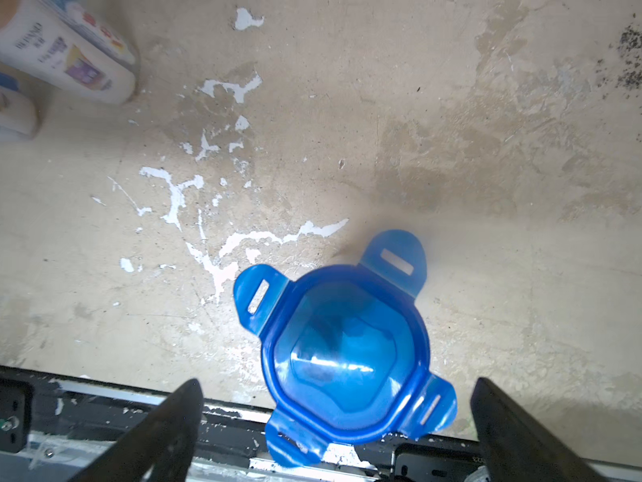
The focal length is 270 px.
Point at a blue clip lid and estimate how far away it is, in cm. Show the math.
Pixel: (344, 351)
Opposite edges: (327, 266), (366, 442)
Span in the image = √((366 - 327)² + (442 - 266)²) = 180 px
True span ≈ 8.5 cm
Depth = focal length × true span / span in the image = 270 × 8.5 / 180 = 12.8 cm
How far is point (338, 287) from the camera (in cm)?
13.5
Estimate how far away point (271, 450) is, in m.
0.146
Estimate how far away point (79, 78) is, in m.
0.237
